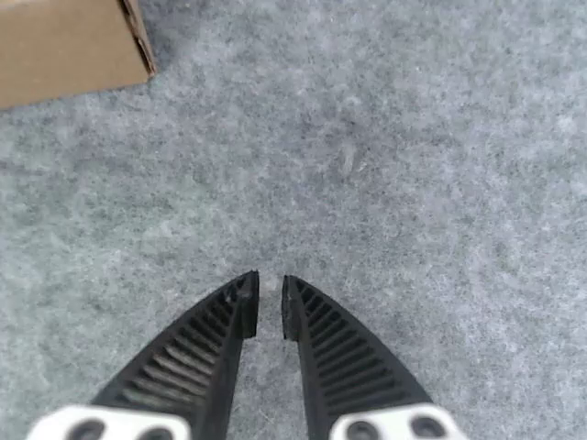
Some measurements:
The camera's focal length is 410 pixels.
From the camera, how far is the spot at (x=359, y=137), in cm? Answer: 18.3 cm
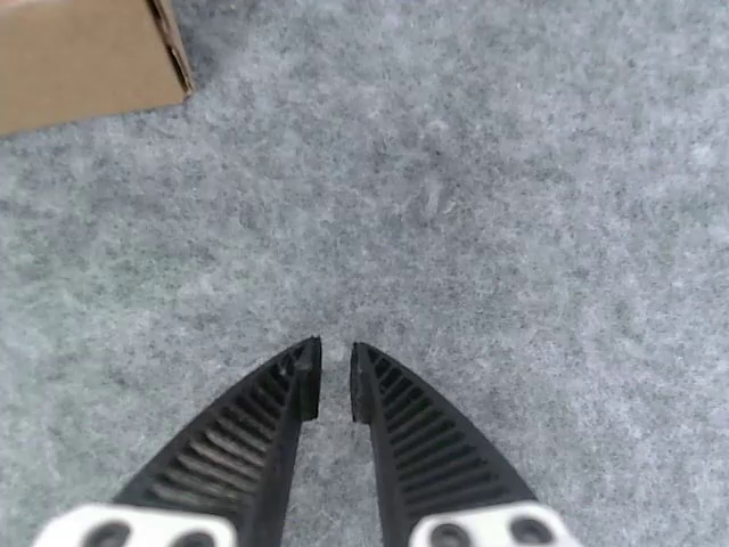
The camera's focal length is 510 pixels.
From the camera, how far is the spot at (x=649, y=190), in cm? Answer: 21.9 cm
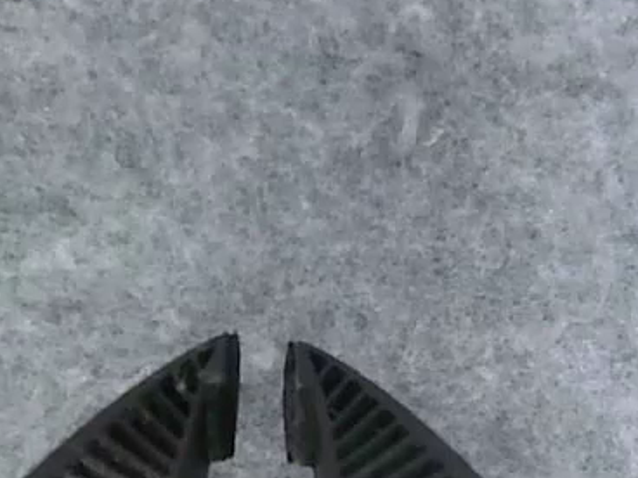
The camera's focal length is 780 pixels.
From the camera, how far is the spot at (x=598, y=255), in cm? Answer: 21.1 cm
